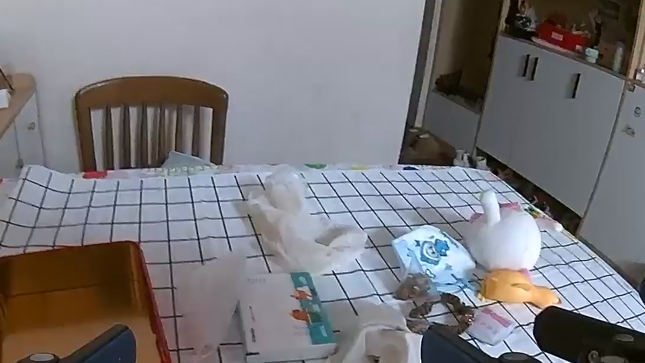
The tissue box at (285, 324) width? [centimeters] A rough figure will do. 8 cm.
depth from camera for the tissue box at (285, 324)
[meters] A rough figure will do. 0.42 m.
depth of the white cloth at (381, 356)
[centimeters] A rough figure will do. 38 cm.
